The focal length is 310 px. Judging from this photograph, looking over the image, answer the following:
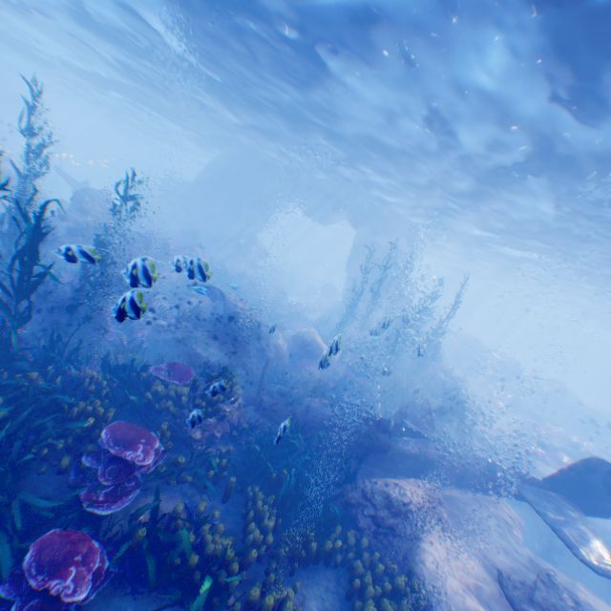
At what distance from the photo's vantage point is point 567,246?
2056cm

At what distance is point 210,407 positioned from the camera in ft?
24.4

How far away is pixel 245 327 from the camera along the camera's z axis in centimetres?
1435

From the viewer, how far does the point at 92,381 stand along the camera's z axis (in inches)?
276

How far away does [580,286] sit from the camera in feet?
96.8

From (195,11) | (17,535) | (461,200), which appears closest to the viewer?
(17,535)

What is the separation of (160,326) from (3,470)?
10001mm

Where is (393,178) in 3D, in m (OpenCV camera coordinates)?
(6.11, -8.82, 21.14)

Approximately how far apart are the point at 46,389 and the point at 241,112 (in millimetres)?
20826

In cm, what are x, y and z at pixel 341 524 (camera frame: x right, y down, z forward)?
(80, 487, 679)

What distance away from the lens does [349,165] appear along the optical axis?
22.3 metres

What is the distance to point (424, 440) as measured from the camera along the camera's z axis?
9469 mm

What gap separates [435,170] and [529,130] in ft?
21.3

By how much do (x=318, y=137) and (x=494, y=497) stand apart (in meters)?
20.2

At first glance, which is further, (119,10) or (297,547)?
(119,10)

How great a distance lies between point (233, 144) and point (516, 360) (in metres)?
36.4

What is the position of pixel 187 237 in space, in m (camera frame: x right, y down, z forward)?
(-11.51, -6.66, 29.81)

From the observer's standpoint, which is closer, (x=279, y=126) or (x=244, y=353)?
(x=244, y=353)

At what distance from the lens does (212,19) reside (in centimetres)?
1206

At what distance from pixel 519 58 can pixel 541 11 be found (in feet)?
4.74

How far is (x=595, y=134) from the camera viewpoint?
9.85 meters

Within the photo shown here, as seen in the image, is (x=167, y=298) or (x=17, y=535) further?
(x=167, y=298)

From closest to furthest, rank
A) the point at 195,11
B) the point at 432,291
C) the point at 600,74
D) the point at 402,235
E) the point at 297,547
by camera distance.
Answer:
1. the point at 297,547
2. the point at 600,74
3. the point at 195,11
4. the point at 432,291
5. the point at 402,235
